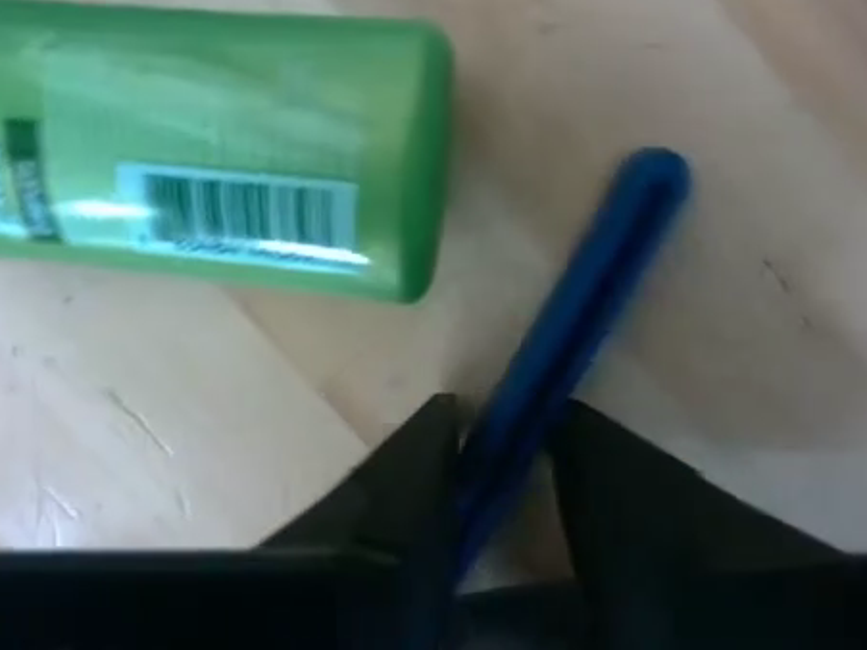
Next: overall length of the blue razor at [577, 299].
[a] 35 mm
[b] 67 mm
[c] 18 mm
b
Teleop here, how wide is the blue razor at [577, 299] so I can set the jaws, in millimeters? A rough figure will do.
11 mm.
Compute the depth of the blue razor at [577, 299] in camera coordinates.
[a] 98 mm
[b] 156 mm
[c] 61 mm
a
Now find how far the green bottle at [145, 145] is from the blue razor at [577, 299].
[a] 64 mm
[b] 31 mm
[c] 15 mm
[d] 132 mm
a
